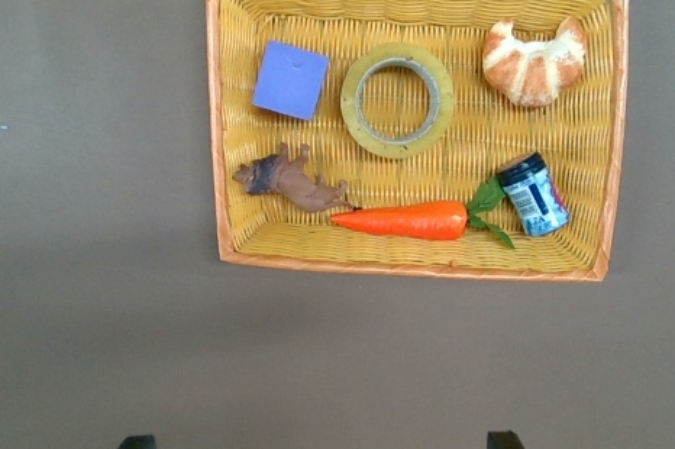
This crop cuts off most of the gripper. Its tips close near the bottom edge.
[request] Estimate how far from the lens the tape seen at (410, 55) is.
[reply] 53.9 centimetres.
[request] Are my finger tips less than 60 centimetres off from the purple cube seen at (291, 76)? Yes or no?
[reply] Yes.
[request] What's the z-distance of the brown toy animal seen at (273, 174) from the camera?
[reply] 55.6 centimetres.
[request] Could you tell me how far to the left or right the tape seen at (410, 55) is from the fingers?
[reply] Right: 6.2 centimetres.
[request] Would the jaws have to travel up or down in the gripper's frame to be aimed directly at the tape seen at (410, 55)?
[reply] Up.
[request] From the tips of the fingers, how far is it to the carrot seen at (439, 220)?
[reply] 43.8 centimetres.
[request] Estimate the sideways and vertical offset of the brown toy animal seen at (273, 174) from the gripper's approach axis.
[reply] Left: 7.2 centimetres / up: 7.7 centimetres.
